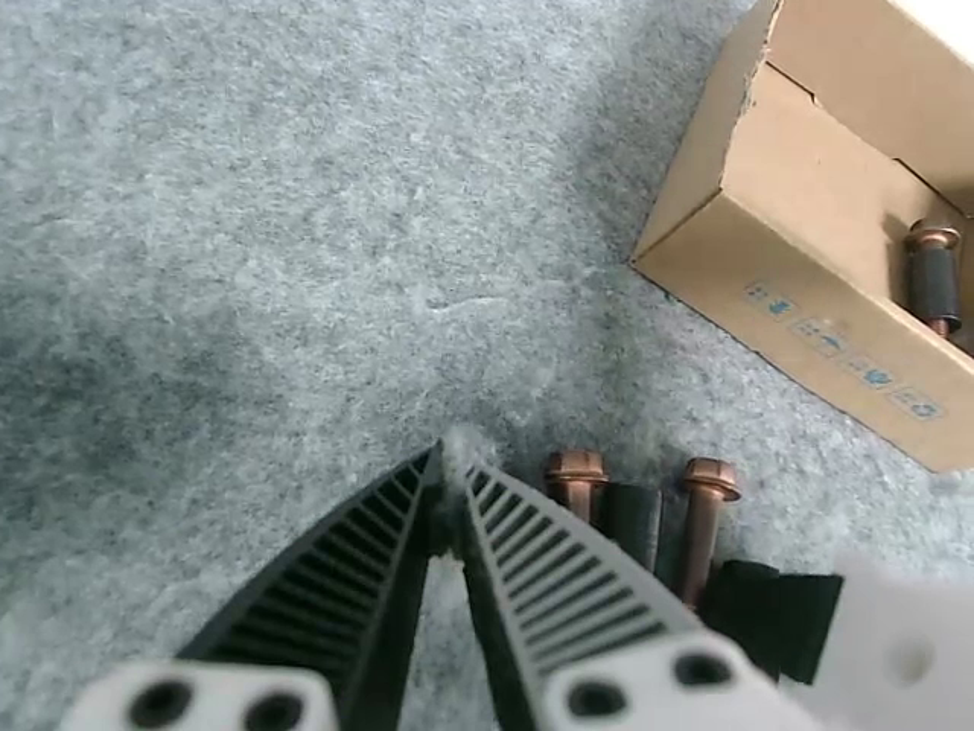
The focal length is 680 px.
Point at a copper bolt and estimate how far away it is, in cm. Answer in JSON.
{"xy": [708, 480], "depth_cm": 21.2}
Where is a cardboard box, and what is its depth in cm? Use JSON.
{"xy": [830, 137], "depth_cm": 31.7}
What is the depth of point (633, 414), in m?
0.23
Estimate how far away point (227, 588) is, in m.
0.17
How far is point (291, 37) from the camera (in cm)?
22.9
